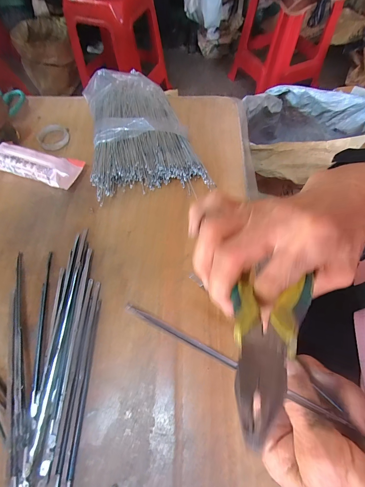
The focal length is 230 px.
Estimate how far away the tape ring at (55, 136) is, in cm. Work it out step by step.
Edge pixels: (37, 138), (69, 138)
Physical size: about 5.2 cm
Size in pixels = 69 - 37 = 32 px
Depth = focal length * physical size / size in pixels = 230 * 5.2 / 32 = 37.4 cm
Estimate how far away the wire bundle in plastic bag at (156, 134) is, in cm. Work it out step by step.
Edge pixels: (101, 68), (101, 200)
Physical size: about 19.8 cm
Size in pixels = 200 - 68 = 132 px
Depth = focal length * physical size / size in pixels = 230 * 19.8 / 132 = 34.5 cm
